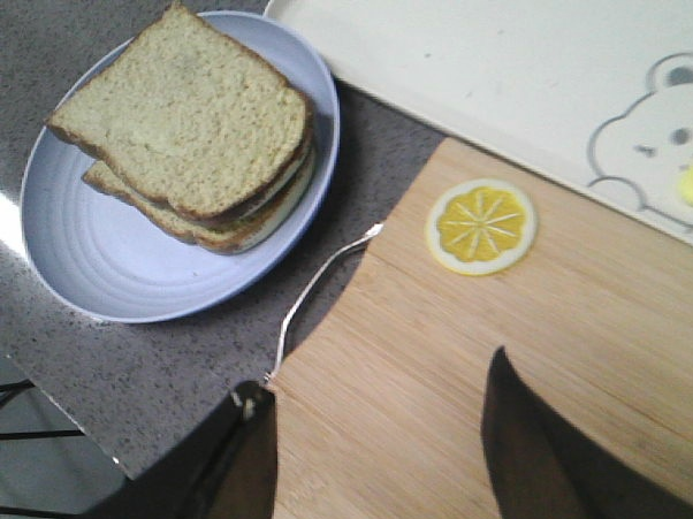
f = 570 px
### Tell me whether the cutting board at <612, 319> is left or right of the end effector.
Right

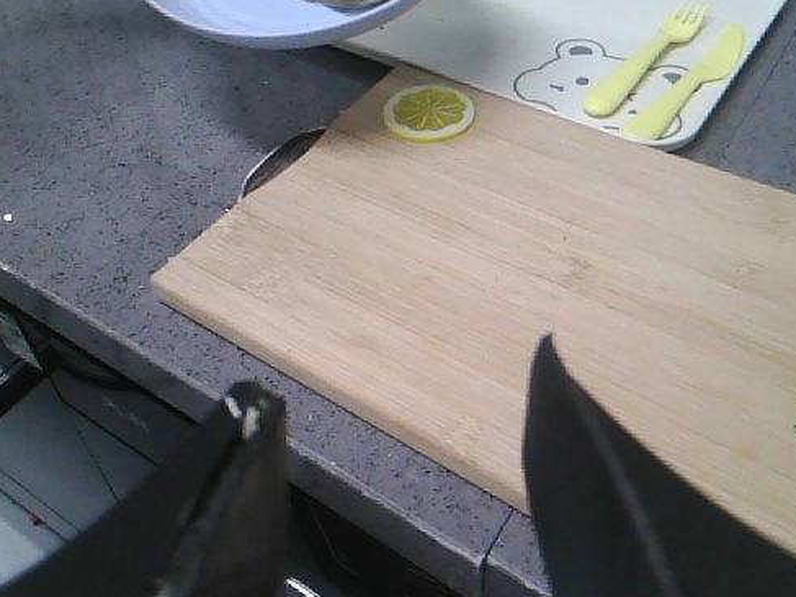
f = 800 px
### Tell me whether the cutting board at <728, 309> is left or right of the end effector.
Right

